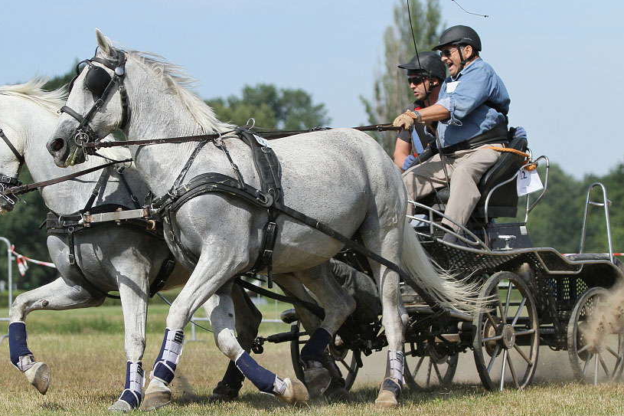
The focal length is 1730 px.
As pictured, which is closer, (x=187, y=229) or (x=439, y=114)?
(x=187, y=229)

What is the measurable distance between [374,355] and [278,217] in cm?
930

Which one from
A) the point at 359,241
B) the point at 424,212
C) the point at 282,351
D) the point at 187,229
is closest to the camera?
the point at 187,229

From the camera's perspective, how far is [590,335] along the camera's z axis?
48.8ft

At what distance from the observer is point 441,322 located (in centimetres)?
1350

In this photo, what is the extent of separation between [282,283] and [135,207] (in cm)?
221

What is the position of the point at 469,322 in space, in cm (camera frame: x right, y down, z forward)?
(124, 90, 1355)

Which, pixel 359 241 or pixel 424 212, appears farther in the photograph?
pixel 424 212

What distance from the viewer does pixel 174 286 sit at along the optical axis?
42.8 ft

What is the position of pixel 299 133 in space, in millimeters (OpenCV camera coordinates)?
(-92, -556, 12938)

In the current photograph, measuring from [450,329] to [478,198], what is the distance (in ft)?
3.53

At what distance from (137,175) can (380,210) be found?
1.75 metres

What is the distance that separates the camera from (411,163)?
15.6m

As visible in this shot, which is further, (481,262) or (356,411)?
(481,262)

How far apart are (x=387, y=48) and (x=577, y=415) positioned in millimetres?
47527

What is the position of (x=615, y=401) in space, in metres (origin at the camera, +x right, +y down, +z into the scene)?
(2.13, 1.35, 12.14)

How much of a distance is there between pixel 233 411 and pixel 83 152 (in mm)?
1950

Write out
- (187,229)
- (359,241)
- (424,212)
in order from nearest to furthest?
(187,229)
(359,241)
(424,212)

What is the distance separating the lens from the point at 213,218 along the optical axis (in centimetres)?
1049

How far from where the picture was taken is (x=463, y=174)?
13797 millimetres

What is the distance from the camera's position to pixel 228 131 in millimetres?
11558

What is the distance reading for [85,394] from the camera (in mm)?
13384

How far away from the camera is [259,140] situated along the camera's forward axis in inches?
444
